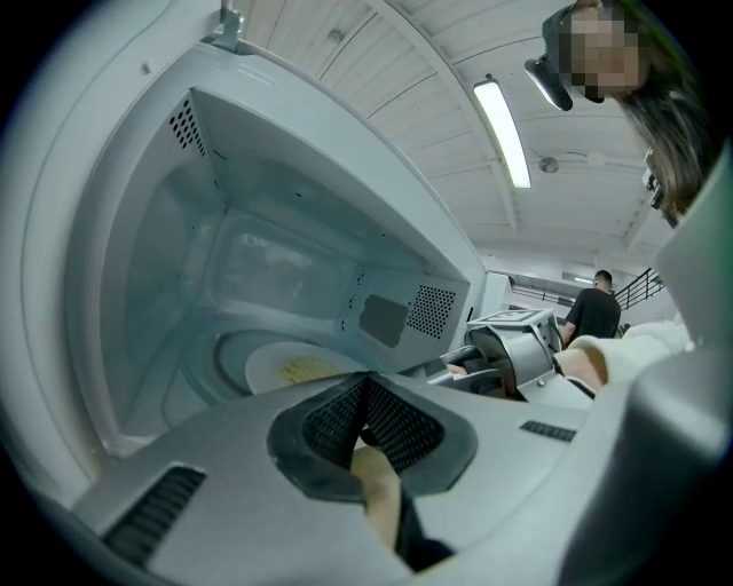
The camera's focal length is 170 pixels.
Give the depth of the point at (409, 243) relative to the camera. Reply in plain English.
It's about 143 mm away.
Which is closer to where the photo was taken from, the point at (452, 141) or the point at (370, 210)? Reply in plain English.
The point at (370, 210), I think.
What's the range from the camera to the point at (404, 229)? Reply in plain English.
I'd say 122 mm.
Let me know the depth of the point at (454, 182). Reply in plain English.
It's 2299 mm away.
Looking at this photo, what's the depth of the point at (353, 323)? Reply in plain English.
The depth is 360 mm.
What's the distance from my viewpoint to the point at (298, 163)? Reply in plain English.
78 mm.
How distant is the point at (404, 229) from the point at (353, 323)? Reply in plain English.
That's roughly 270 mm.
